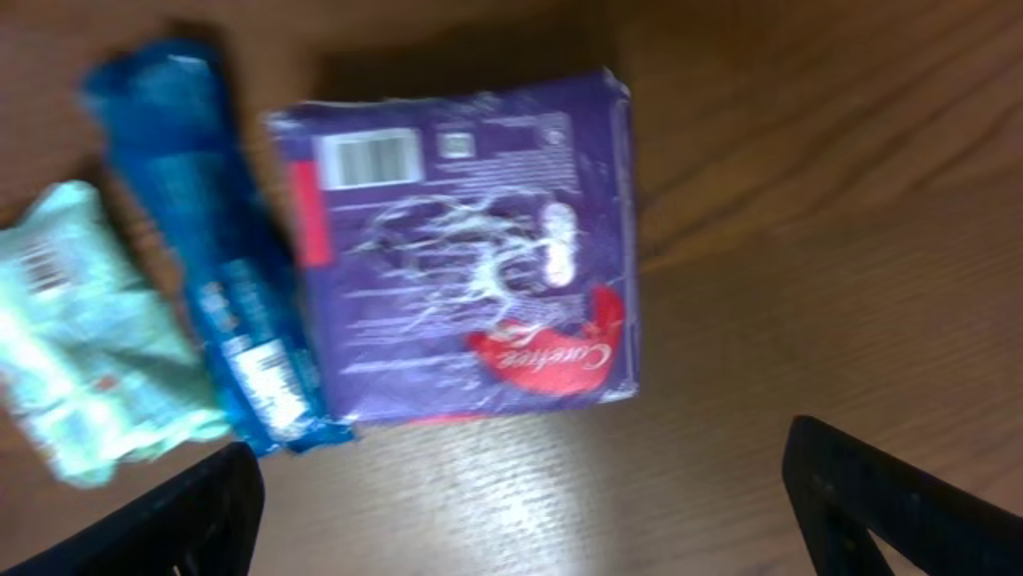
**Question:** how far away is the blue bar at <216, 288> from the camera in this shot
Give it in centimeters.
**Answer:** 20 cm

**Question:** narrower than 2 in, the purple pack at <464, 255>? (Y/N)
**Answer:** N

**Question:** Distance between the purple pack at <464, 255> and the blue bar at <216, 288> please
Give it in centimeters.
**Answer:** 10 cm

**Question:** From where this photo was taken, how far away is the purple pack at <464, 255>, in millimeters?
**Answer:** 184 mm

